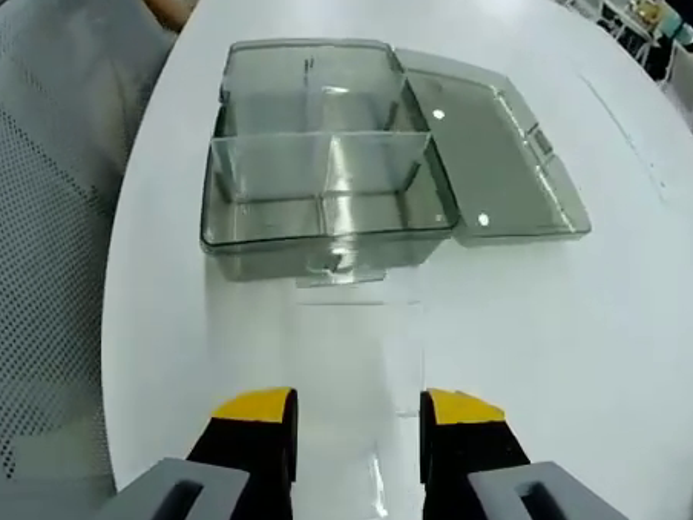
the surface at (331, 353) to the surface at (322, 508) straight line: 82 mm
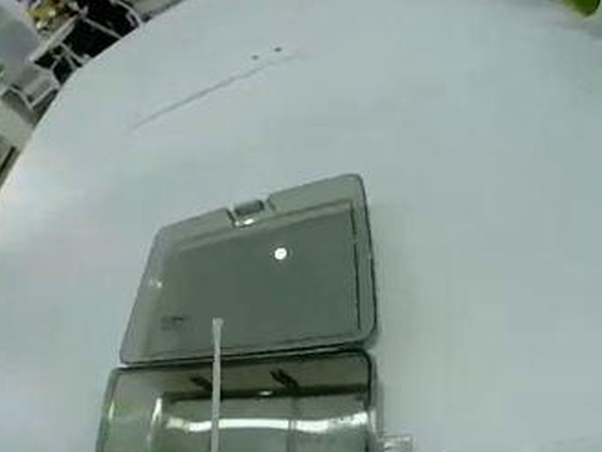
the surface at (428, 68) to the surface at (44, 311) straight line: 470 mm
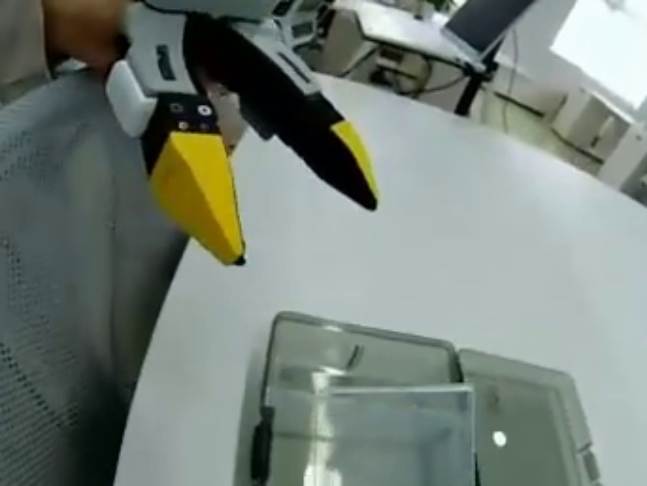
the surface at (606, 149) to the surface at (493, 460) straight line: 4714 mm
